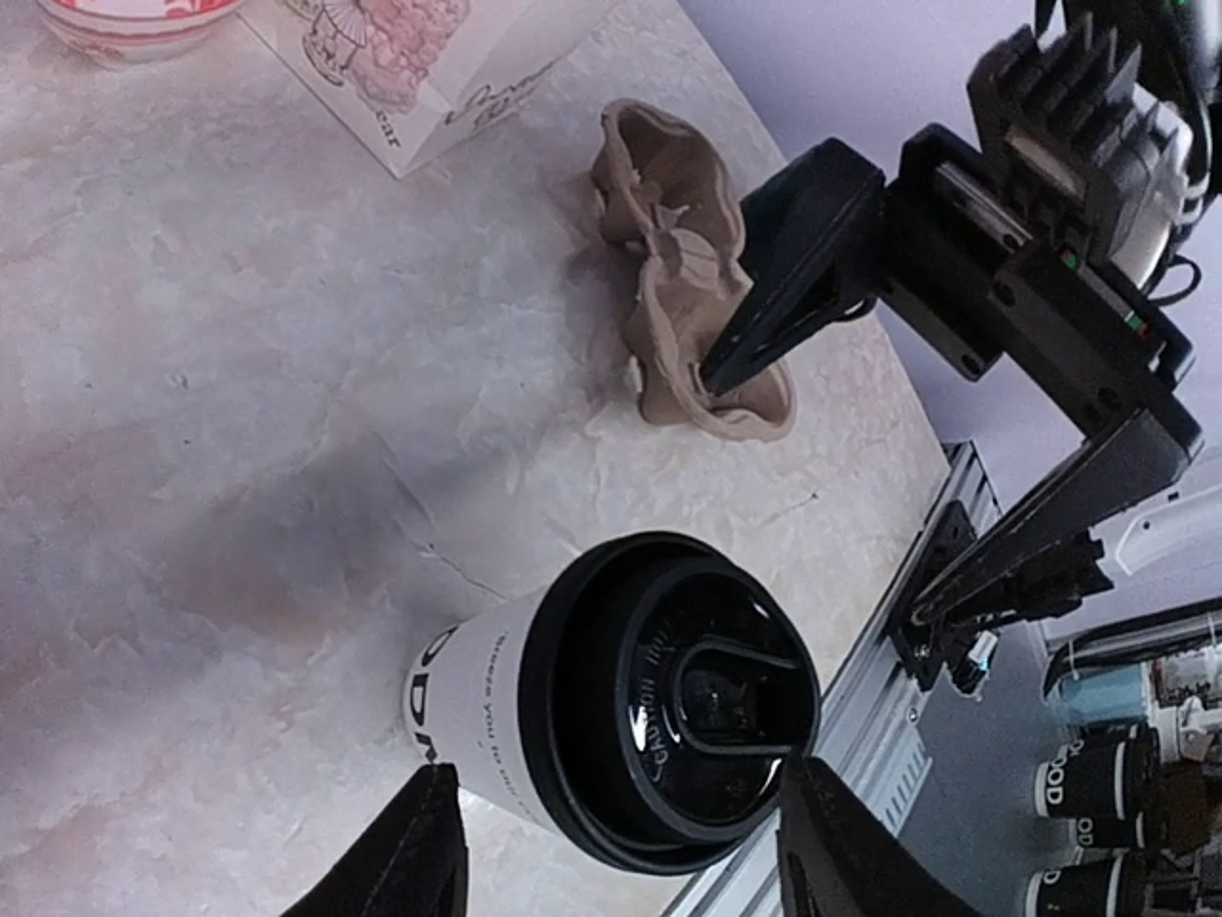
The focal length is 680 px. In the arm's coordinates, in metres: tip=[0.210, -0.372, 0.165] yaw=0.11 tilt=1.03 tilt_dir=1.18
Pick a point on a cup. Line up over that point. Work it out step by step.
Cup: at (625, 705)
Going straight down, the gripper lands at: (338, 748)
Offset right in the image: about 0.024 m
Offset up in the image: about 0.015 m
Image right, in the arm's axes = (cos(yaw), sin(yaw)) = (cos(0.11), sin(0.11)) = (0.994, 0.110)
Image up, in the arm's axes = (-sin(yaw), cos(yaw)) = (-0.110, 0.994)
Move = offset right * image right + offset up * image up = 0.024 * (0.994, 0.110) + 0.015 * (-0.110, 0.994) = (0.022, 0.018) m
New position = tip + move = (0.210, -0.372) + (0.022, 0.018) = (0.232, -0.354) m
Length of the move = sqrt(0.022^2 + 0.018^2) = 0.028 m
Lined up already (within 0.02 m)? 0.028 >= 0.02, so no
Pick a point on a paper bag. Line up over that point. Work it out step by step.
Paper bag: at (417, 75)
Going straight down, the gripper lands at: (338, 748)
Offset right in the image: about -0.026 m, ignoring height (the point only appears right of the landing spot because of the viewpoint)
Offset up in the image: about 0.261 m
Image right, in the arm's axes = (cos(yaw), sin(yaw)) = (cos(0.11), sin(0.11)) = (0.994, 0.110)
Image up, in the arm's axes = (-sin(yaw), cos(yaw)) = (-0.110, 0.994)
Move = offset right * image right + offset up * image up = -0.026 * (0.994, 0.110) + 0.261 * (-0.110, 0.994) = (-0.055, 0.257) m
New position = tip + move = (0.210, -0.372) + (-0.055, 0.257) = (0.155, -0.115) m
Length of the move = sqrt((-0.055)^2 + 0.257^2) = 0.263 m
Lined up already (within 0.02 m)? 0.263 >= 0.02, so no
